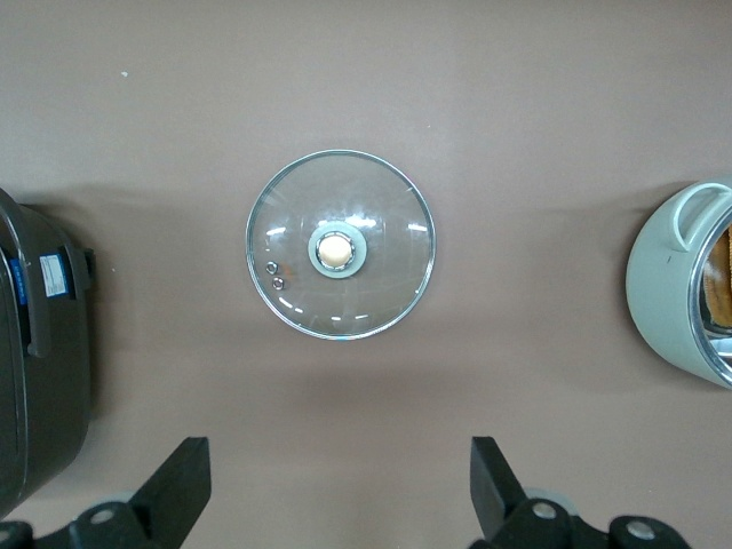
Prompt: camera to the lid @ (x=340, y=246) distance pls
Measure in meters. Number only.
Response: 0.506

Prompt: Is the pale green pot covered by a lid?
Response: No, the pale green pot is open.

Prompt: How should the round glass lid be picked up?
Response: Gently, by its center knob

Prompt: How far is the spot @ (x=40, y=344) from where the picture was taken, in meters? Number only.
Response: 0.456

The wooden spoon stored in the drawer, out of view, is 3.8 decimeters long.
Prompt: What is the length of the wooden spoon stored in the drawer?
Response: 3.8 decimeters

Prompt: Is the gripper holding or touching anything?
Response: No, the gripper's jaws are open and empty.

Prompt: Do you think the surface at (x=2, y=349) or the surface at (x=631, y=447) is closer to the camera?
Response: surface at (x=2, y=349)

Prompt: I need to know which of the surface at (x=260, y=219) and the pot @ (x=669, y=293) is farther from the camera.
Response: surface at (x=260, y=219)

